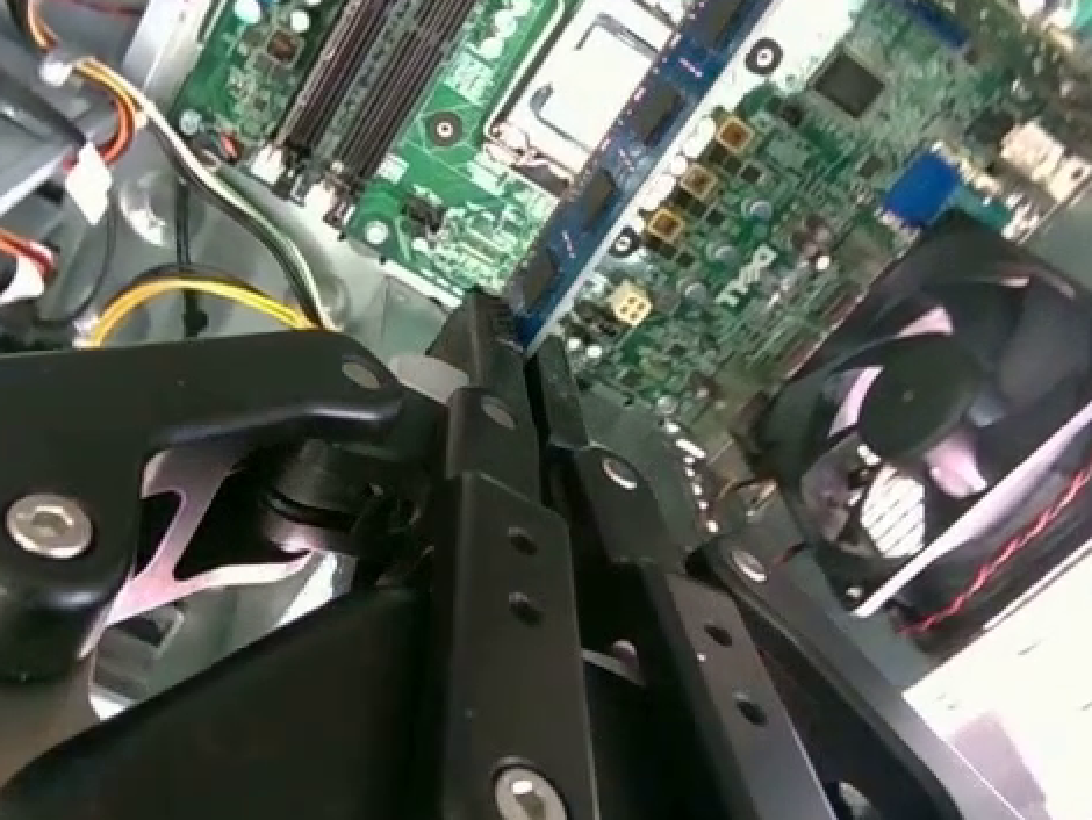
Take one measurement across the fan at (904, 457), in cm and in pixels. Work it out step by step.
Real span ≈ 9.3 cm
Opposite edges: (818, 556), (1063, 279)
Span in the image = √((1063 − 818)² + (556 − 279)²) = 370 px
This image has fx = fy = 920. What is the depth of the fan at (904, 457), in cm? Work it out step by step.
Depth = focal length × real span ÷ span in the image = 920 × 9.3 ÷ 370 = 23.1 cm
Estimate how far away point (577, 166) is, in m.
0.309
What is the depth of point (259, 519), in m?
0.109
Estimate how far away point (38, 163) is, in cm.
23.4
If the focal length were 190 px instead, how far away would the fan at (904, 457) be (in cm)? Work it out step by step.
Depth = focal length × real span ÷ span in the image = 190 × 9.3 ÷ 370 = 4.8 cm
